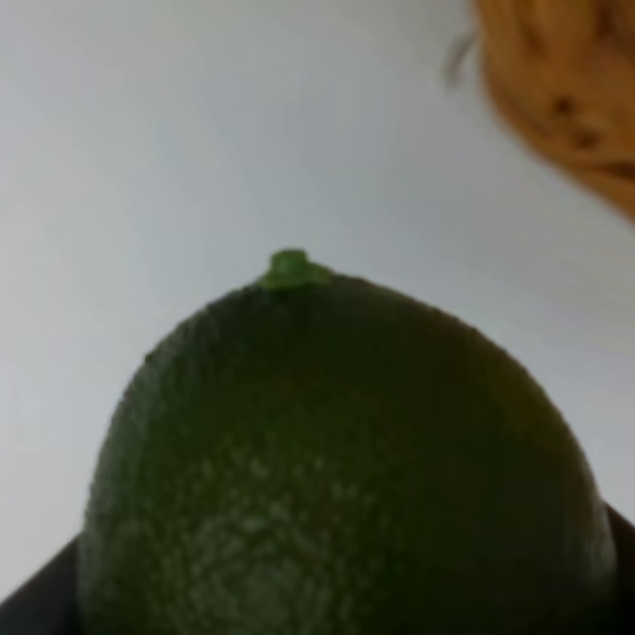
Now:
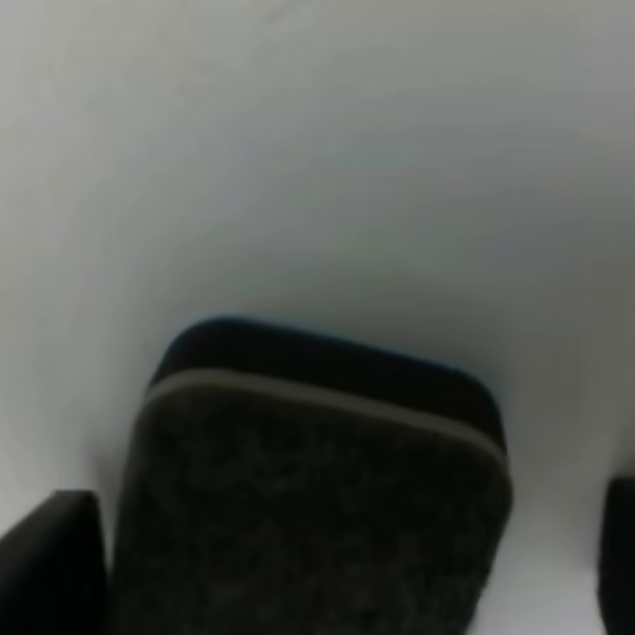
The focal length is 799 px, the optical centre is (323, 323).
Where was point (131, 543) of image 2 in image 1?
out of view
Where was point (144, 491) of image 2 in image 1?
out of view
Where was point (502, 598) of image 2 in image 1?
out of view
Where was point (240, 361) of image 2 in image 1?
out of view
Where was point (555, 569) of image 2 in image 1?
out of view
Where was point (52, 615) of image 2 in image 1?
on the gripper
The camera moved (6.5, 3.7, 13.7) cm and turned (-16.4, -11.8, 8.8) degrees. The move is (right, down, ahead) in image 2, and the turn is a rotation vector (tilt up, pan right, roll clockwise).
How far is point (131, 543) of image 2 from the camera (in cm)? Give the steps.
Match in image 1: out of view, so can't triangulate
Depth ≈ 10.1 cm
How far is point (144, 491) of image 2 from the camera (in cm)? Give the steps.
Match in image 1: out of view, so can't triangulate
Depth ≈ 9.9 cm
